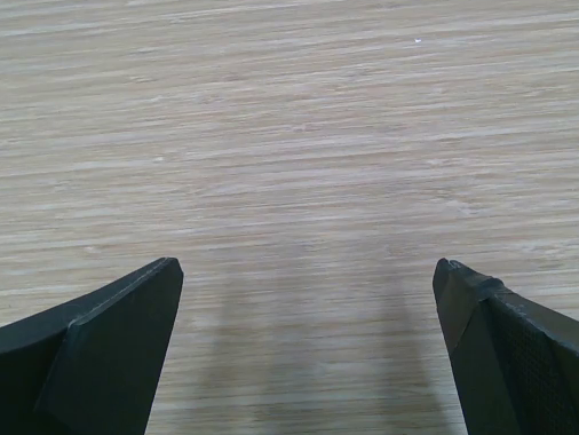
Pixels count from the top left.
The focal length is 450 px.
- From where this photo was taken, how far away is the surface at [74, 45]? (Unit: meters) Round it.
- 0.30 m.
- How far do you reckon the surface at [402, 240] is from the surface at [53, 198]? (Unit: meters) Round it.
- 0.18 m.
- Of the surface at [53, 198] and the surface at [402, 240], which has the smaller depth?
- The surface at [402, 240].
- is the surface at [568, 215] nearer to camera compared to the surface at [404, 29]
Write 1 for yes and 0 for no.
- 1
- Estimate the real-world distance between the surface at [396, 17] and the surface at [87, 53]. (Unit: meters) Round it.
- 0.20 m.
